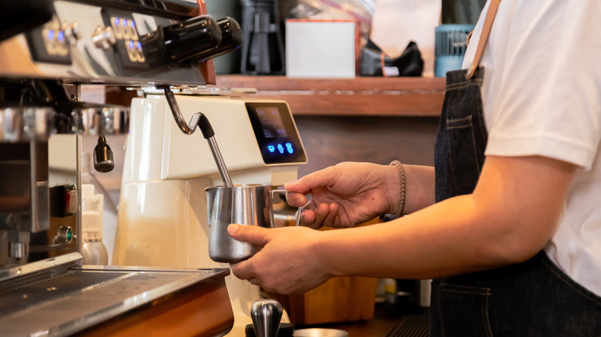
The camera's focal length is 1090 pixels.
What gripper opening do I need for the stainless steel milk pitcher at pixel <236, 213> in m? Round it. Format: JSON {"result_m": 0.1}
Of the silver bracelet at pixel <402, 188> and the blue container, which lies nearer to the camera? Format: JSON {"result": "silver bracelet"}
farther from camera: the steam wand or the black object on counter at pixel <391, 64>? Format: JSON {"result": "black object on counter"}
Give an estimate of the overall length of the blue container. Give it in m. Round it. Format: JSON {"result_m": 0.1}
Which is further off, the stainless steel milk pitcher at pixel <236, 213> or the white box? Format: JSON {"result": "white box"}
